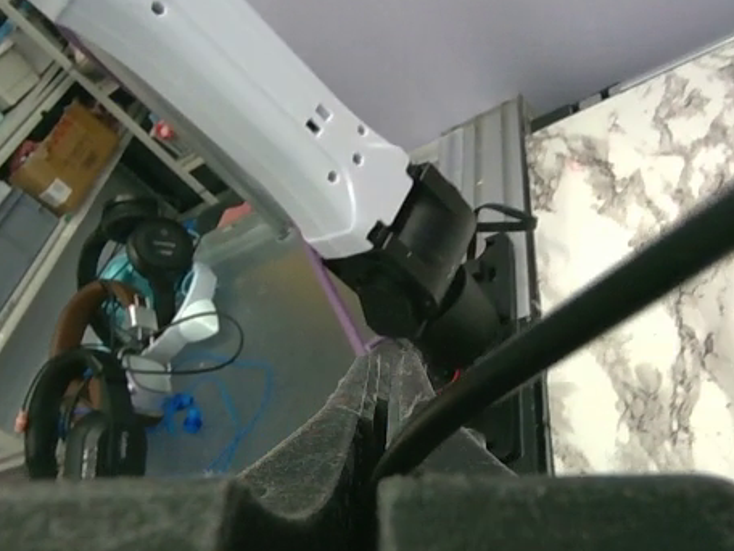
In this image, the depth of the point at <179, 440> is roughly 620 millimetres.
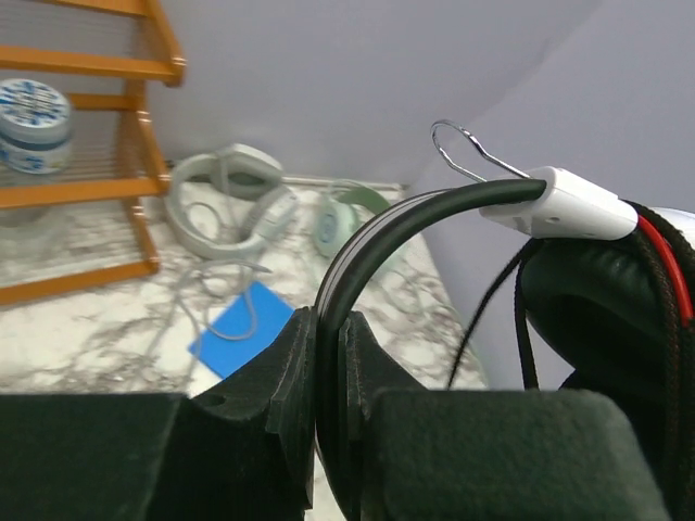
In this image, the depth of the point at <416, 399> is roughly 34 millimetres.
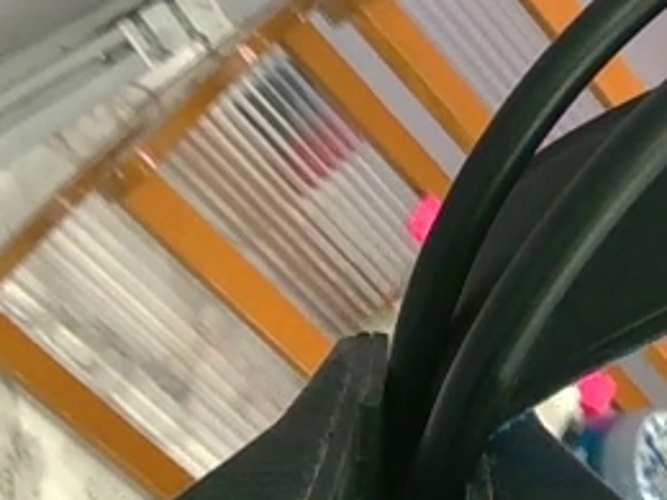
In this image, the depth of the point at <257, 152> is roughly 664 millimetres.
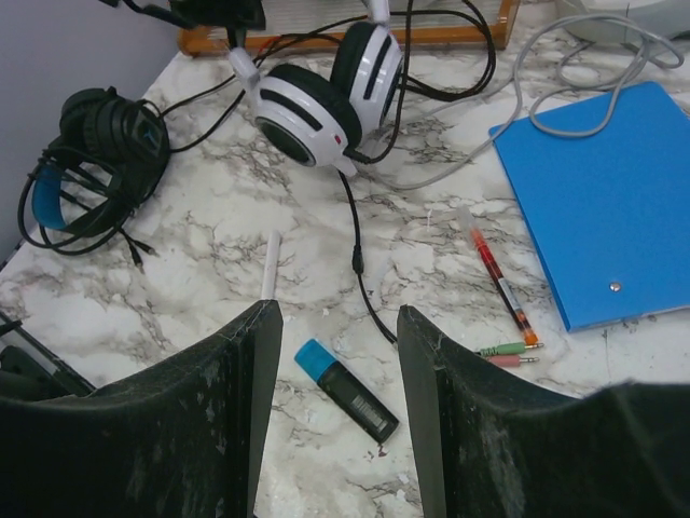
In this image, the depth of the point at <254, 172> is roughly 520 millimetres.
